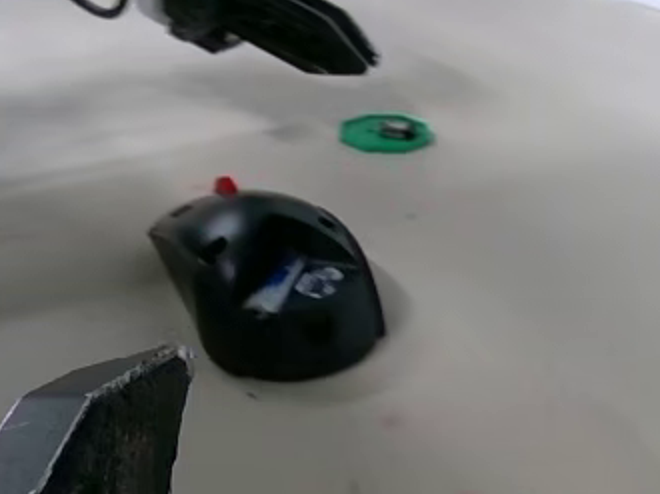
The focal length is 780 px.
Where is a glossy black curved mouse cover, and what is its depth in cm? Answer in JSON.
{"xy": [273, 277], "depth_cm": 24.5}
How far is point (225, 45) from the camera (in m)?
0.400
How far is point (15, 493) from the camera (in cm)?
6.2
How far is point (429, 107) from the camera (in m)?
0.449
